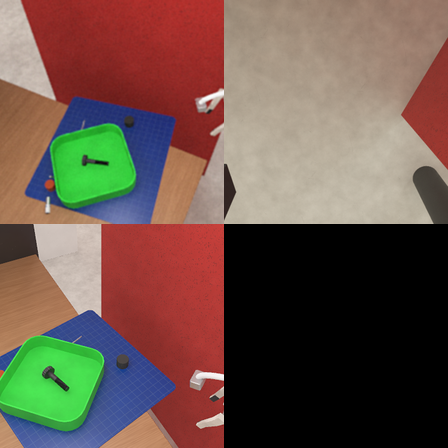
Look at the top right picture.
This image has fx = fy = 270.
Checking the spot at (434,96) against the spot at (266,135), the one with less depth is the spot at (434,96).
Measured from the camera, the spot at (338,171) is 0.94 meters away.
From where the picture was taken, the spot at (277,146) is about 0.93 meters away.
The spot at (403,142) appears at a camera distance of 0.90 meters.
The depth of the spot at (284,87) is 0.89 meters.
